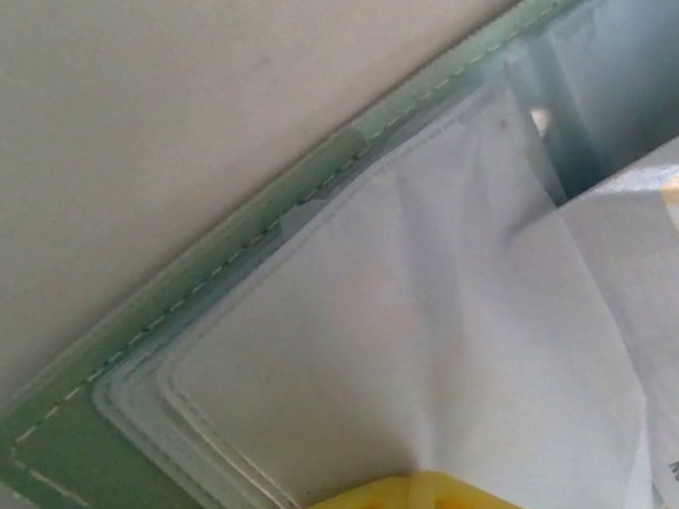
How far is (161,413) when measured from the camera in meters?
0.082

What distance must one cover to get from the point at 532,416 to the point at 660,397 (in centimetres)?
2.6

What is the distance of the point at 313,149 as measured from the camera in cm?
8.2

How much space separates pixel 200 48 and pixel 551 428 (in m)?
0.078

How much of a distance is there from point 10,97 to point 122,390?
0.036 metres

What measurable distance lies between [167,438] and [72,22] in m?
0.051

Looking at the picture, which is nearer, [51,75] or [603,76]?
[51,75]

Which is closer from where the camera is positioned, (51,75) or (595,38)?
(51,75)

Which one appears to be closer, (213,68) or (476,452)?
(213,68)

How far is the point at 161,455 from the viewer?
84 mm

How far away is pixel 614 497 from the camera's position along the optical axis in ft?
0.364

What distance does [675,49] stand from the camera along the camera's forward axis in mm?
96

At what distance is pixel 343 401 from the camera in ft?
0.285

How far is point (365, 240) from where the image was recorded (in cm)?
8.2

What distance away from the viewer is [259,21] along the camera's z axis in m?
0.075

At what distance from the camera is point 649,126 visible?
0.097 metres

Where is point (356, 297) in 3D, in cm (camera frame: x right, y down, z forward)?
(0.2, 0.6, 8.4)

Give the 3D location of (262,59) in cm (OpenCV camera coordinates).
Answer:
(-0.9, -2.3, 7.7)

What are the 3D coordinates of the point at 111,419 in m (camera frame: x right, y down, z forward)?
(-0.029, 0.021, 0.081)

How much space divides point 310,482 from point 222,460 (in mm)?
13
